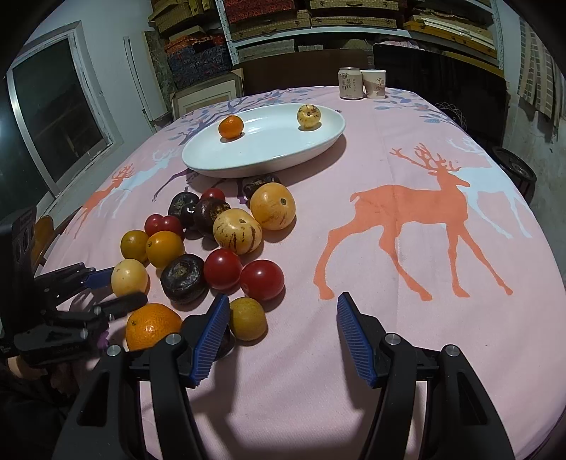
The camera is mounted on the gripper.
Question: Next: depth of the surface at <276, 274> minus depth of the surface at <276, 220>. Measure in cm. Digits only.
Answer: -3.4

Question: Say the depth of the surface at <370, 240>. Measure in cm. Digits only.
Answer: 17.2

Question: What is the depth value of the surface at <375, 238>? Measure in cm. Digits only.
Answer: 17.3

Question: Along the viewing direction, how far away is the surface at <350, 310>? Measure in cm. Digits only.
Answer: 10.1

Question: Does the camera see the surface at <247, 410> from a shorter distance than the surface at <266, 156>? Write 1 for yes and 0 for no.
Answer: 1

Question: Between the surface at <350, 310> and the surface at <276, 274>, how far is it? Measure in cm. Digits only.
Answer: 6.1

